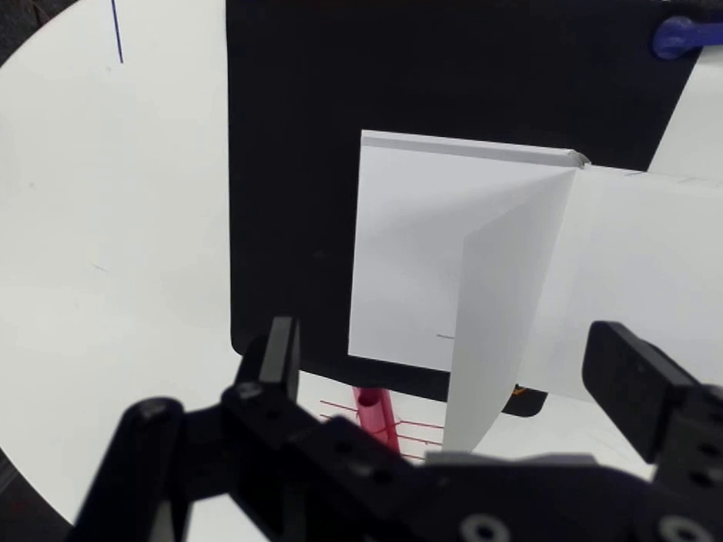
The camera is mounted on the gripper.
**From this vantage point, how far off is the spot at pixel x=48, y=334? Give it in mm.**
676

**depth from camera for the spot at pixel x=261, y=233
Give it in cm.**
54.9

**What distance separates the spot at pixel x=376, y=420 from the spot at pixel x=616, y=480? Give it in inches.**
22.0

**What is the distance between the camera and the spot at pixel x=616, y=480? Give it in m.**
0.086

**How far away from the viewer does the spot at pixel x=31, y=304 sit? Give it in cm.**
65.3

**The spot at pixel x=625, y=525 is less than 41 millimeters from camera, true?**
no

